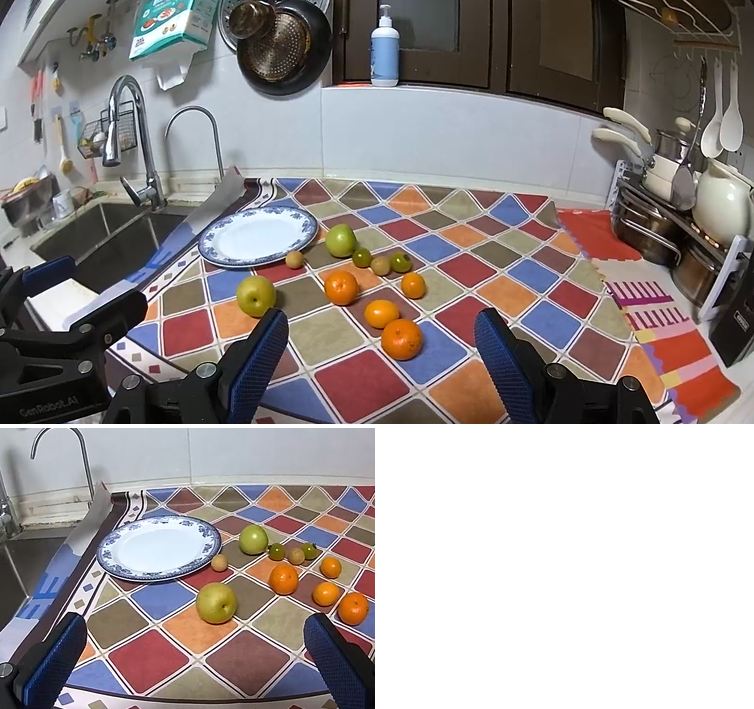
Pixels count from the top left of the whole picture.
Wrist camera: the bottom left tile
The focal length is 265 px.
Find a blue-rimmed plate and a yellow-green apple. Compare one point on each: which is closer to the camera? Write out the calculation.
Blue-rimmed plate: pixel (158, 549), depth ≈ 46.3 cm
Yellow-green apple: pixel (216, 603), depth ≈ 28.8 cm
Compare the depths: 28.8 < 46.3
Answer: yellow-green apple
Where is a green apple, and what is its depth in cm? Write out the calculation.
Location: (253, 538)
Opposite edges: (248, 525), (258, 555)
Size in the image = √((258 - 248)² + (555 - 525)²) = 32 px
Actual size ≈ 5.1 cm
Distance = focal length × actual size / size in the image = 265 × 5.1 / 32 = 42.2 cm
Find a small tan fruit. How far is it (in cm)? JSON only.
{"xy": [219, 562], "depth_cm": 39.0}
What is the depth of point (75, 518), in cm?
62.6
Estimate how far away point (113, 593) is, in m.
0.36
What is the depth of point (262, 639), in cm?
28.0
